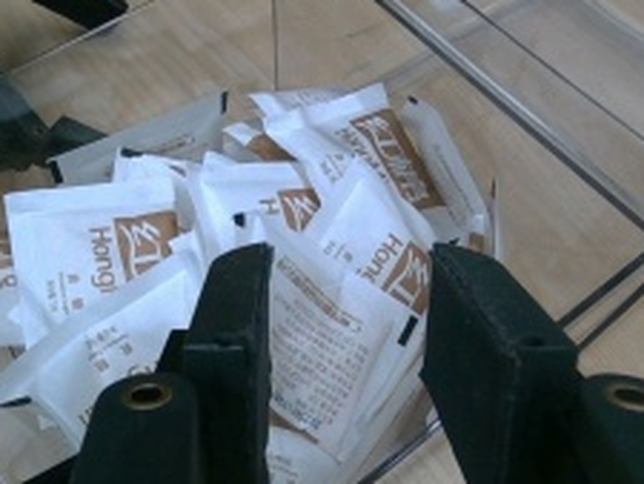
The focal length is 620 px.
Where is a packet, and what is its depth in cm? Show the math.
Position in the image: (101, 347)
Endpoints: (40, 410), (186, 253)
Span in the image = sqrt((186 - 40)**2 + (410 - 253)**2) = 214 px
Physical span ~ 5.3 cm
Depth = focal length * physical span / span in the image = 620 * 5.3 / 214 = 15.4 cm
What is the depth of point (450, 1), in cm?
17.4
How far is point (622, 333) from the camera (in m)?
0.240
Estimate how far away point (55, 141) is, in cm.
21.2
